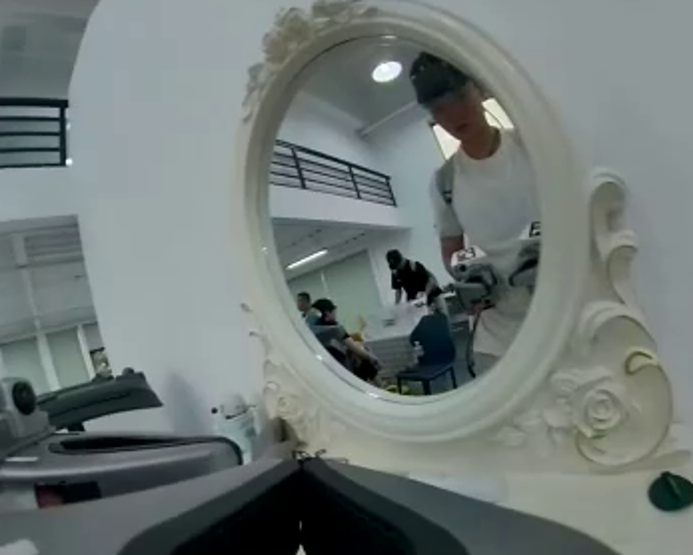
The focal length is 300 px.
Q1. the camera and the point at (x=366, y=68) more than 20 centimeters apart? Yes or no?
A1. yes

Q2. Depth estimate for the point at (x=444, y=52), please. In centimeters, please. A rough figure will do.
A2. 34 centimeters

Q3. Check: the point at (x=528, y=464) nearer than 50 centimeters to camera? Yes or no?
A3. yes

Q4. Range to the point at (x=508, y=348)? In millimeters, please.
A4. 350 millimeters

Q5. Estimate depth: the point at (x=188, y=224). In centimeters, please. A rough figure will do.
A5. 71 centimeters

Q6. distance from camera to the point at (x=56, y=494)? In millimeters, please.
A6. 60 millimeters

